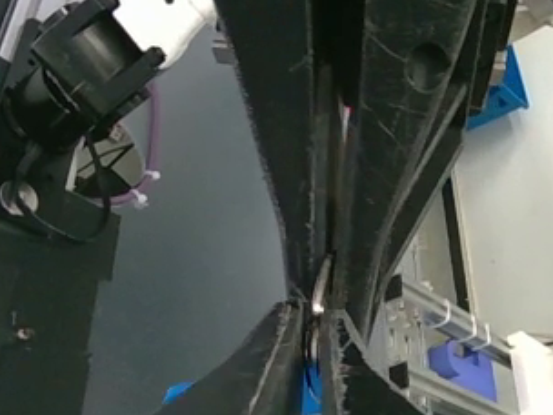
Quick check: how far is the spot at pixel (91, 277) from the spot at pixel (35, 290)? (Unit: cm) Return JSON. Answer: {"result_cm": 5.3}
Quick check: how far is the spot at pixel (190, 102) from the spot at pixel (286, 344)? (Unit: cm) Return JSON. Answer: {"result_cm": 66.9}
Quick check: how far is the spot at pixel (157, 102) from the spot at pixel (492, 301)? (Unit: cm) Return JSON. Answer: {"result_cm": 224.9}
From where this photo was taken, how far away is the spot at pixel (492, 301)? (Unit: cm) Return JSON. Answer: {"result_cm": 271.1}
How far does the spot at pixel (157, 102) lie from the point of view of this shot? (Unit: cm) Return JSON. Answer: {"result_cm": 72.9}
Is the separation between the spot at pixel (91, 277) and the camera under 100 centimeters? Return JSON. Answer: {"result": true}
